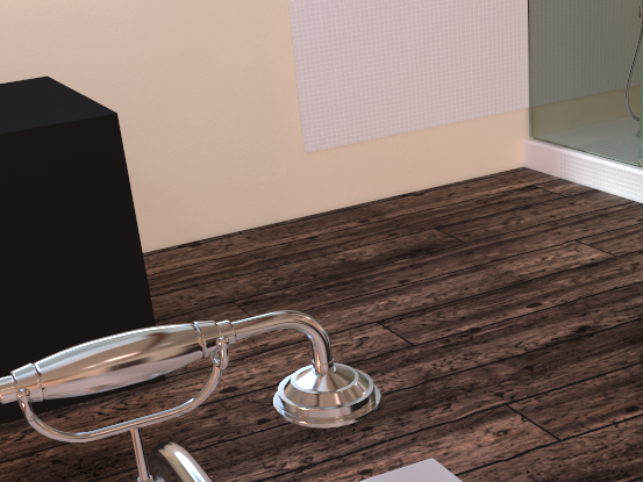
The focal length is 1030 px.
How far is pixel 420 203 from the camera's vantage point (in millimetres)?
4213

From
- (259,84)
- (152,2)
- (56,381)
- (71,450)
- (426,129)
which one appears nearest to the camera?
(56,381)

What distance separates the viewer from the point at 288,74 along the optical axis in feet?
13.0

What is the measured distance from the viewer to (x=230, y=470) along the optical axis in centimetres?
239

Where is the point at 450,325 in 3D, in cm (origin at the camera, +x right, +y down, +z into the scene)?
(38, 25, 306)

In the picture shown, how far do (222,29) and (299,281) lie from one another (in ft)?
3.30

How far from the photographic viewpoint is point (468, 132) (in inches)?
174

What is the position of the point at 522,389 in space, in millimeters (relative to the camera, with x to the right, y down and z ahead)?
(511, 380, 2661)

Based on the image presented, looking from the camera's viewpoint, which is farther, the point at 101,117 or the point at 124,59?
the point at 124,59

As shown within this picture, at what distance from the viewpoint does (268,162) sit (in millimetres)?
4030

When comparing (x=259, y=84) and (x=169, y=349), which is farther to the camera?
(x=259, y=84)

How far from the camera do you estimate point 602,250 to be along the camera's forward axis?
11.7ft

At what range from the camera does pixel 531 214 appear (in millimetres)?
3971

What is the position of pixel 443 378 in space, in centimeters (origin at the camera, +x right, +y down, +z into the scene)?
(32, 36, 275)

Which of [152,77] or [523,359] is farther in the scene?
[152,77]

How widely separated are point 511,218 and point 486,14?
91 centimetres

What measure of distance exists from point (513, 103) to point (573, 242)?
39.7 inches

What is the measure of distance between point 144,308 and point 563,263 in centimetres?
146

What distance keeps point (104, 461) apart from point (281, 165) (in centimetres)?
184

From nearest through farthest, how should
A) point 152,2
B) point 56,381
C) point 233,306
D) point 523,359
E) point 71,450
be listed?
point 56,381 < point 71,450 < point 523,359 < point 233,306 < point 152,2

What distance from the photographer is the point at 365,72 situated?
4.10m

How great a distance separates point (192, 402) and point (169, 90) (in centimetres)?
322

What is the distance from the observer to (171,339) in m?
0.61
